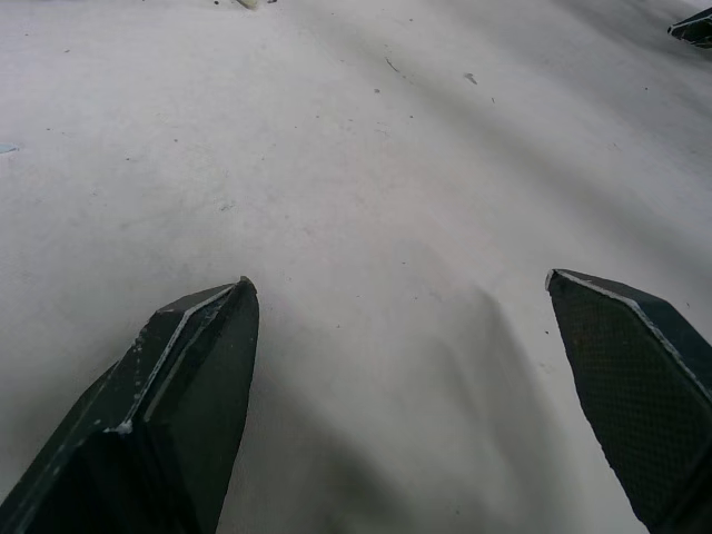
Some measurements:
1. Work out how far the spot at pixel (575, 137) is from the camera's viewpoint. Answer in inches. Reply in plain English.
Approximately 6.9 in.
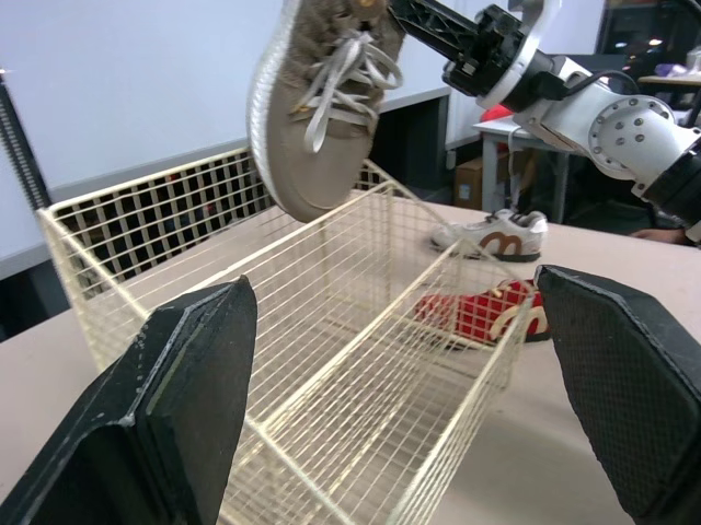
2. Work out how far the spot at pixel (664, 117) is from the camera's viewpoint. Answer in inches. Reply in plain English.
Approximately 11.5 in.
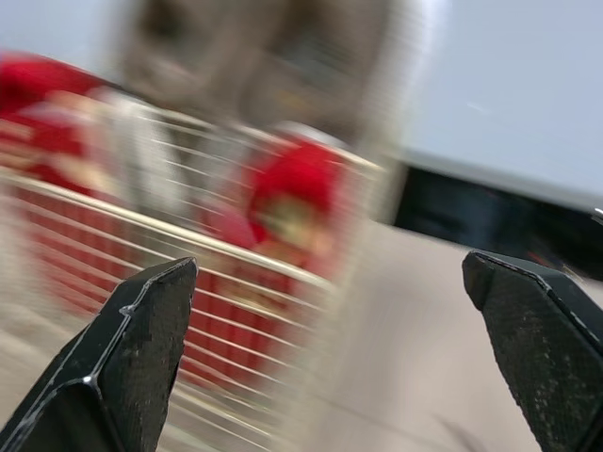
3. Work out how far the spot at pixel (231, 172) is from the camera's viewpoint. Answer in inches. Reply in plain English.
Approximately 8.8 in.
